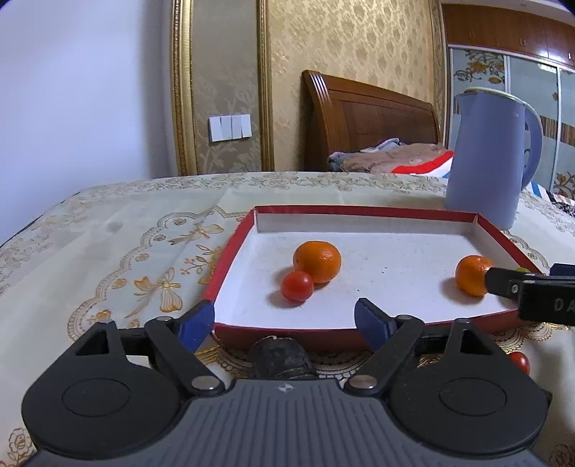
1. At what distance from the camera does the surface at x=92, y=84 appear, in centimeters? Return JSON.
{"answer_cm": 59.4}
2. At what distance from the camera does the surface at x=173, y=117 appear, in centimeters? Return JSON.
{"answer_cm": 76.1}
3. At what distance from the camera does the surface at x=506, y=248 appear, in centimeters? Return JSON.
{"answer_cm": 24.7}
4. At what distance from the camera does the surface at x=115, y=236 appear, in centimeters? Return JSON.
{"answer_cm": 34.5}
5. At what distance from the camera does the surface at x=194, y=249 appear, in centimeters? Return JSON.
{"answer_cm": 30.2}
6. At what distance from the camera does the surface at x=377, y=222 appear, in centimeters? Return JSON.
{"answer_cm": 32.9}
